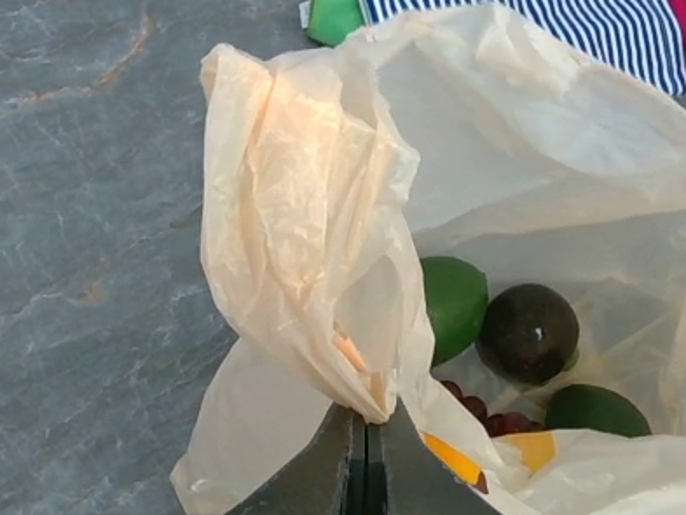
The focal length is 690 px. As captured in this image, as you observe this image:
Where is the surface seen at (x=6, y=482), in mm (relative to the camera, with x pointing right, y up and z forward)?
(-188, -126, 380)

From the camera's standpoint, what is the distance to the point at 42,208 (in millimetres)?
451

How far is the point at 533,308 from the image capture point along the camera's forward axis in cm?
42.2

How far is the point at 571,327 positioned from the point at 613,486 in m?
0.208

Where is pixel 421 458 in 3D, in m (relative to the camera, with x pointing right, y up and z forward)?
(0.012, -0.031, 0.102)

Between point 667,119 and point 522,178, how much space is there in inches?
2.44

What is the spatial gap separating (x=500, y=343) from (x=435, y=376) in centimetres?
5.0

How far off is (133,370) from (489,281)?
9.07 inches

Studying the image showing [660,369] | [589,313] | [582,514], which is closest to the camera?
[582,514]

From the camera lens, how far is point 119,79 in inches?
19.75

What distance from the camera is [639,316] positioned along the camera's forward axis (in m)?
0.394

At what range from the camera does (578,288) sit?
415 millimetres

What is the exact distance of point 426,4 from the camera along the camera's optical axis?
0.552m

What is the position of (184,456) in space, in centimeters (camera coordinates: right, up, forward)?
(-9.3, -11.7, 40.0)

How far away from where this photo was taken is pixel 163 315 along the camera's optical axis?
438 mm

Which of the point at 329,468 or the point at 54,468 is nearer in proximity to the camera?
the point at 329,468

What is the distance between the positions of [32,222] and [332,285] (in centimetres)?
37.7

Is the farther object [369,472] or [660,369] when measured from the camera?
[660,369]

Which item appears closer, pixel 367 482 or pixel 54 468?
pixel 367 482

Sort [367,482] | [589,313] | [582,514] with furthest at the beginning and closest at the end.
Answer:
[589,313] > [582,514] > [367,482]

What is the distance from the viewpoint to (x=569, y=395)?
41.5 cm

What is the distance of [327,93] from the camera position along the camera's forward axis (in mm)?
134

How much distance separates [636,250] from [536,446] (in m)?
0.172
